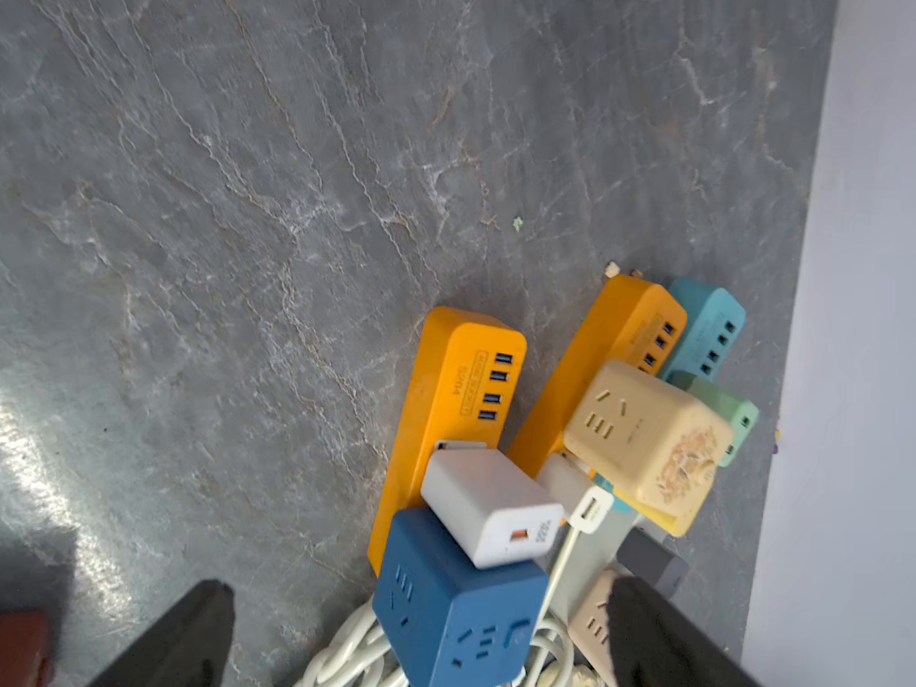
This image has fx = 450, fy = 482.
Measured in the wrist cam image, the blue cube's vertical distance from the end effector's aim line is 9 cm down.
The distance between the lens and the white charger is 19 cm.
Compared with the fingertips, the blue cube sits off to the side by 2 cm right.
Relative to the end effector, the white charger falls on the right.
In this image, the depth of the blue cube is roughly 19 cm.
